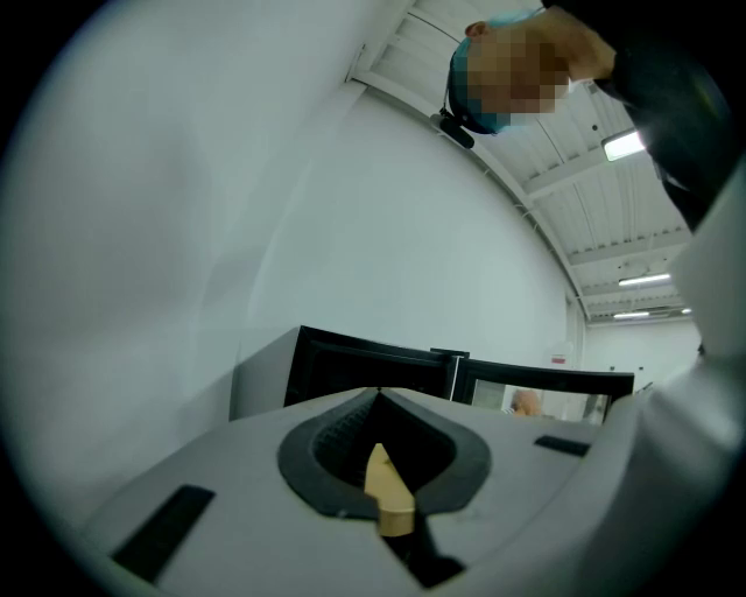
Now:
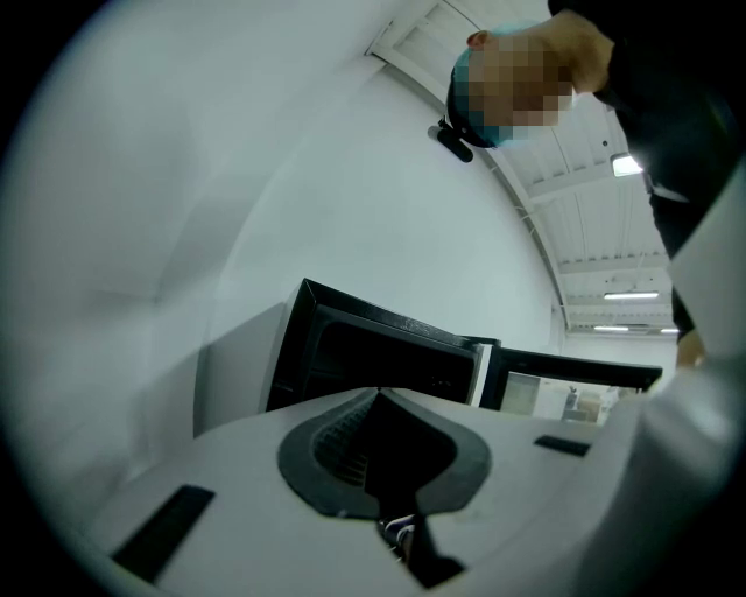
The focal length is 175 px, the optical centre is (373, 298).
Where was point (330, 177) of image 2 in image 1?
[326, 216]
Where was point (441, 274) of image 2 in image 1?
[436, 287]
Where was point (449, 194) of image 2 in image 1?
[441, 207]
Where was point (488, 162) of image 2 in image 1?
[481, 165]
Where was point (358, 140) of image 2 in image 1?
[348, 175]
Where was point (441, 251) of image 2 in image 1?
[434, 265]
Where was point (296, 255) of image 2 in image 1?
[305, 288]
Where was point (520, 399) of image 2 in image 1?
[487, 401]
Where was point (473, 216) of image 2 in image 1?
[468, 224]
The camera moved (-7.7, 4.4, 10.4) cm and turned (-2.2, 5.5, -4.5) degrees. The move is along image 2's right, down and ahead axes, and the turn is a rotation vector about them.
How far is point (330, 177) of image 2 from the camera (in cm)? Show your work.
In image 1: (326, 216)
Lens distortion: too large to triangulate
Depth by eye: about 53.1 cm
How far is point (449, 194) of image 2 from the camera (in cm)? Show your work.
In image 1: (441, 207)
Lens distortion: too large to triangulate
Depth by eye: about 91.2 cm
